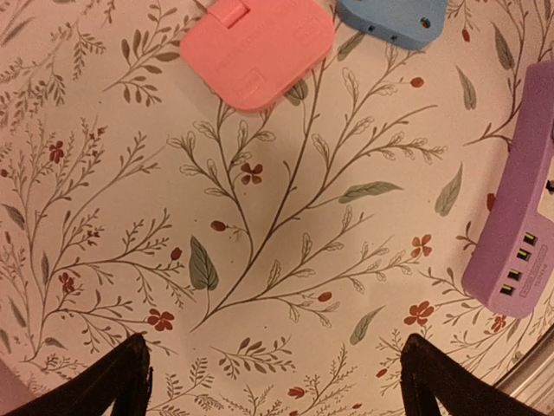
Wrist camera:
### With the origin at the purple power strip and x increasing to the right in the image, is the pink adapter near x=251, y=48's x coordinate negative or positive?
negative

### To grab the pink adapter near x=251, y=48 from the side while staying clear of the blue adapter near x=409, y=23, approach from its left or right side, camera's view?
left

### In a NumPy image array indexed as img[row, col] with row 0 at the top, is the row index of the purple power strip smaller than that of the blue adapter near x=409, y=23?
no

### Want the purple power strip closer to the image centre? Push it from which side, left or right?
right

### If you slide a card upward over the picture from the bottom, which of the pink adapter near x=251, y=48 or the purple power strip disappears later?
the pink adapter

